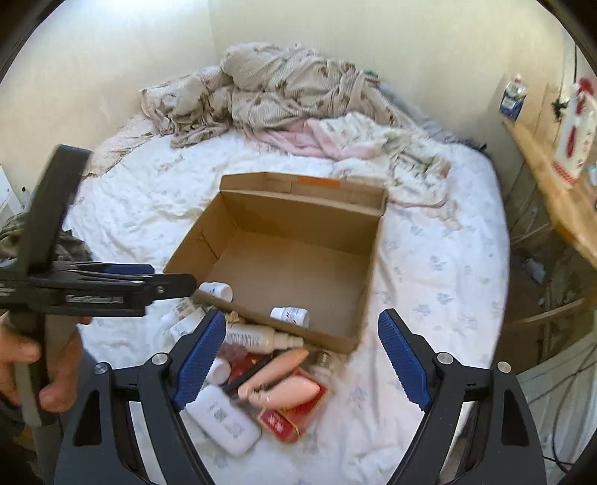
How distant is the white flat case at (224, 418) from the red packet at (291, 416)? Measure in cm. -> 8.8 cm.
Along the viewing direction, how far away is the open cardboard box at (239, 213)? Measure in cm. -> 42.1 cm.
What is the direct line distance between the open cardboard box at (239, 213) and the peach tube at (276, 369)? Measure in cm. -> 28.7 cm.
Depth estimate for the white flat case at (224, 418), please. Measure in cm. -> 21.7 cm.
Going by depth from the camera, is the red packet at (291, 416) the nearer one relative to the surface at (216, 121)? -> Yes.
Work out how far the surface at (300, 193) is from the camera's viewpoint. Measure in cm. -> 52.9 cm.
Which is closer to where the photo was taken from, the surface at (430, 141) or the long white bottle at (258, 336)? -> The long white bottle at (258, 336).
